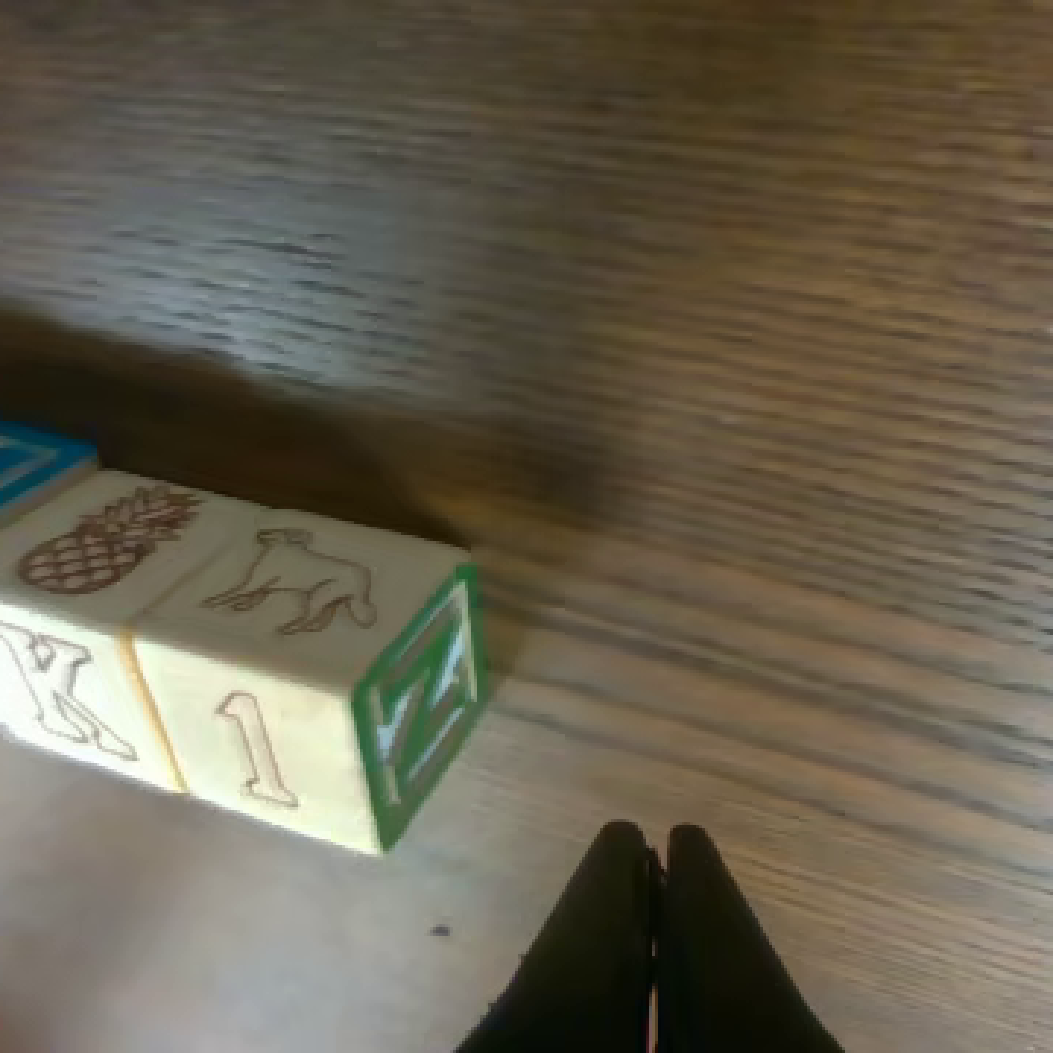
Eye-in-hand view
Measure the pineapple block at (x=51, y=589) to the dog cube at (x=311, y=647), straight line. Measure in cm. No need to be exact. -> approx 3 centimeters
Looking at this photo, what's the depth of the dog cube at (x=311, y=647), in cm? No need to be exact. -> 11 centimeters.
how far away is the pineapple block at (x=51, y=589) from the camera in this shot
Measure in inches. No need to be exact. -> Estimated at 4 inches.
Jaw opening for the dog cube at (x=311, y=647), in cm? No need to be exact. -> About 4 centimeters.
